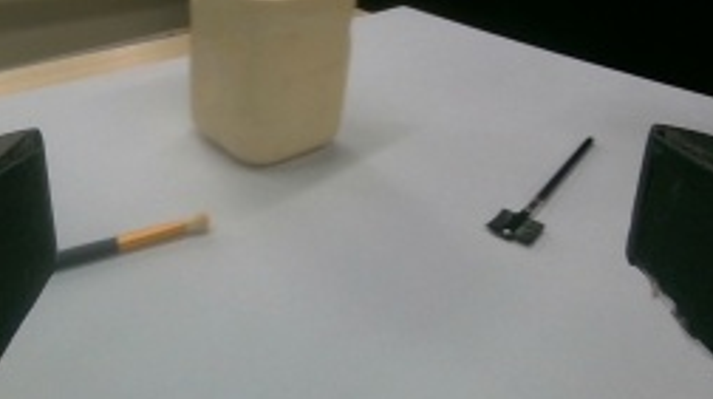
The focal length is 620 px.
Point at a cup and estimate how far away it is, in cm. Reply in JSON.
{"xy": [270, 4], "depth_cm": 33.3}
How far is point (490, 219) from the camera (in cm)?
35.1
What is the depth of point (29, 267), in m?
0.083
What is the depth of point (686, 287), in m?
0.080
